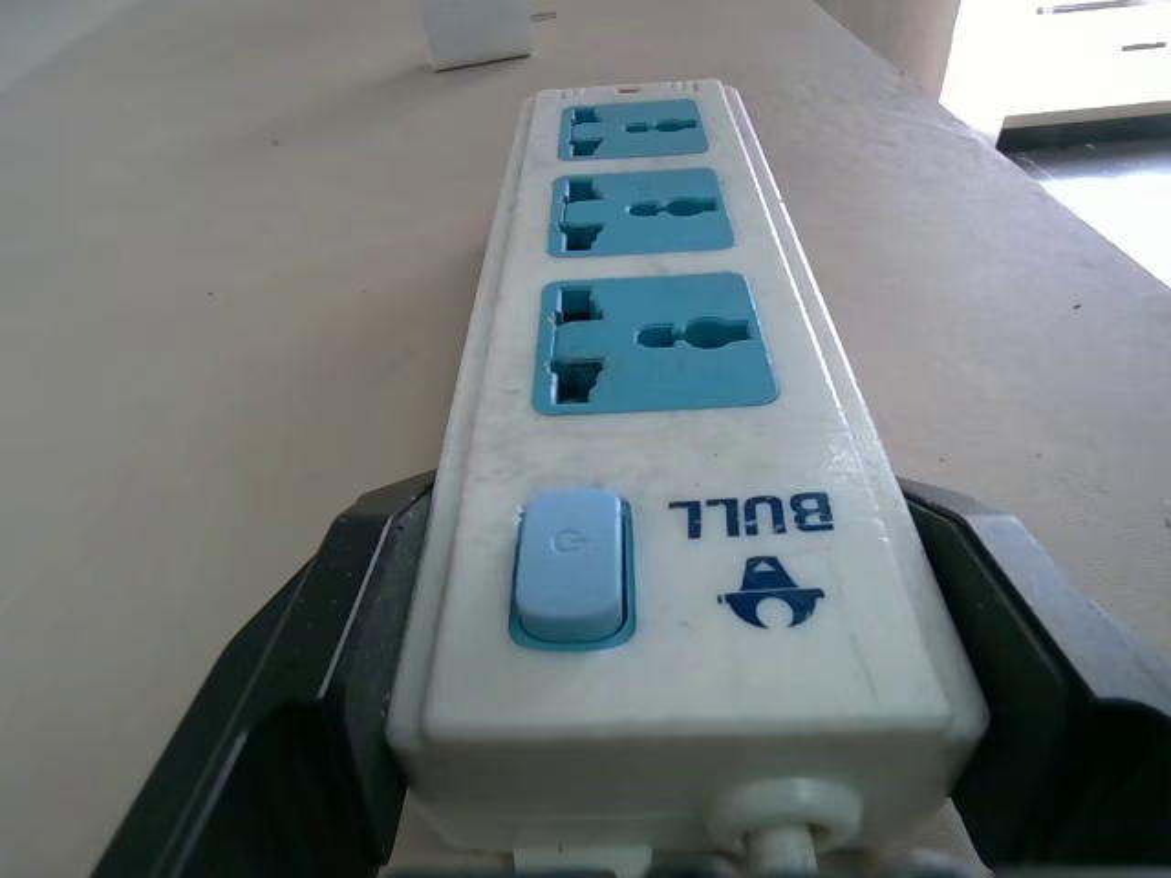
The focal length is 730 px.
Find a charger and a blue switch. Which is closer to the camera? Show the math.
Charger: at (474, 32), depth ≈ 30.3 cm
Blue switch: at (573, 566), depth ≈ 7.4 cm
Comparison: 7.4 < 30.3
Answer: blue switch
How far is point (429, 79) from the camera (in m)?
0.301
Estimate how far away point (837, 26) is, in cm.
31.2
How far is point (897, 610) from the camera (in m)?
0.070
